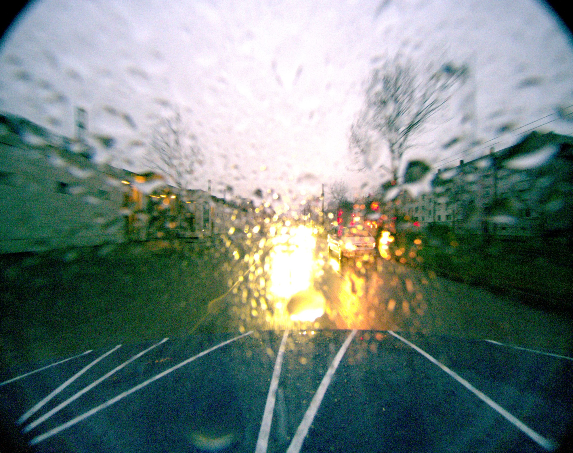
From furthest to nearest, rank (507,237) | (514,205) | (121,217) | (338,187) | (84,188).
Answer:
(514,205) > (507,237) > (338,187) > (121,217) > (84,188)

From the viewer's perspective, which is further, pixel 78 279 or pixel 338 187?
pixel 338 187

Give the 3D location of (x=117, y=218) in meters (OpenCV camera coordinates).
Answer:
(-12.24, -0.73, 14.47)

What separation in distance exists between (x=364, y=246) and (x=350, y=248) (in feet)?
2.15

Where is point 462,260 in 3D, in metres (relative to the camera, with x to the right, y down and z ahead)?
(7.18, 1.28, 8.26)

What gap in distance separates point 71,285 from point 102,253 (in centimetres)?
690

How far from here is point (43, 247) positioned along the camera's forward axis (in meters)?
10.1

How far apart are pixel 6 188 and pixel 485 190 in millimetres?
58848

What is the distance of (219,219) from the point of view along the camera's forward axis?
1396 inches

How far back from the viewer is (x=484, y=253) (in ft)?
35.8

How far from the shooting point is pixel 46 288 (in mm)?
5126

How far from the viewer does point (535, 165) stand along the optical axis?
30923 mm

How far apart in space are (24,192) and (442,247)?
2355 centimetres

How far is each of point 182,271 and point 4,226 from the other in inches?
345

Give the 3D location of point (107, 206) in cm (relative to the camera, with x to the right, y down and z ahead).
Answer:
(-1226, -154, 1370)

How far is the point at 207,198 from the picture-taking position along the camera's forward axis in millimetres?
24223

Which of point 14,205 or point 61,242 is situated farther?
point 61,242

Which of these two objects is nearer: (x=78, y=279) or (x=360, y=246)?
(x=78, y=279)

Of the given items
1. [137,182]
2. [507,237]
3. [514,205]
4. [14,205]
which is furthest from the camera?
[514,205]

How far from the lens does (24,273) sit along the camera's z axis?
656cm

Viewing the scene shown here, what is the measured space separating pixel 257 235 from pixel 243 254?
23.8 m

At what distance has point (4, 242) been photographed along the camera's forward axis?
8.76 m

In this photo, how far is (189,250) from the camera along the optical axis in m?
12.4
